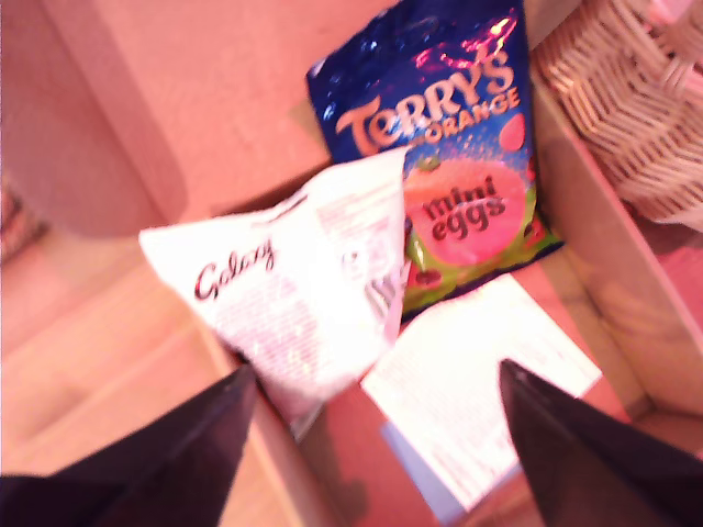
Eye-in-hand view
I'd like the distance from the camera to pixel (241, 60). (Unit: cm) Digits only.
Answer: 22.7
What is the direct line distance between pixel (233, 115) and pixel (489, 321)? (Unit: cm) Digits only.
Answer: 17.5
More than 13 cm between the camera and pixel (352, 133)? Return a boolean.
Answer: True
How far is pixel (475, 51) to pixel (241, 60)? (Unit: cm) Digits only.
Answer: 10.6
